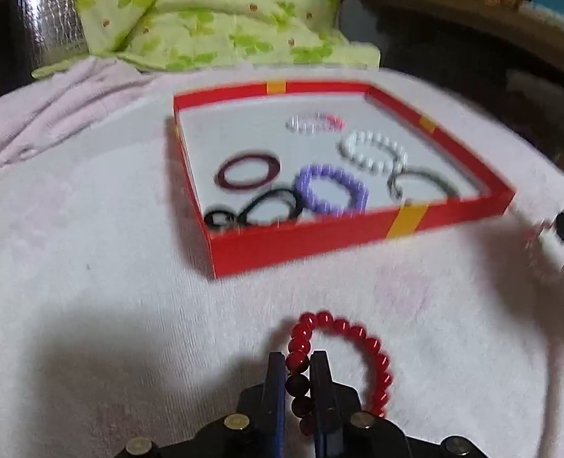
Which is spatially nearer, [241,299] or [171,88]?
[241,299]

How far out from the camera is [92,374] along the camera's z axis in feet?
0.416

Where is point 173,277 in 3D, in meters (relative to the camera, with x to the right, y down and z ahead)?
(-0.064, 0.027, 0.176)

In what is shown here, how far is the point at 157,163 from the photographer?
27.1 cm

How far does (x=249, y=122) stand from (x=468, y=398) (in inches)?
12.05

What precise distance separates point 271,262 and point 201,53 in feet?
2.016

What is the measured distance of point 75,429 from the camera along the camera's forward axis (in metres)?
0.103

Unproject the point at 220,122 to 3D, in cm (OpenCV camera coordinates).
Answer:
(-6.6, -11.5, 31.8)

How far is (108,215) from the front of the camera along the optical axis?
21.8 cm

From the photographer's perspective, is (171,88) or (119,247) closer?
(119,247)

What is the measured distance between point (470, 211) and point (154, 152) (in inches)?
11.34

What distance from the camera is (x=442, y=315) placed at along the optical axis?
16.0 cm

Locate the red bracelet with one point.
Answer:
[364, 339]

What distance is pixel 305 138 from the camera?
11.54 inches

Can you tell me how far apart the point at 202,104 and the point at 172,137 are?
0.224ft

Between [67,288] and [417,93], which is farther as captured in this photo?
[417,93]

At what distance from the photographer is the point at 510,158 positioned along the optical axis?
0.361m

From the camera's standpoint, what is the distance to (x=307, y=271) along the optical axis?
0.180m
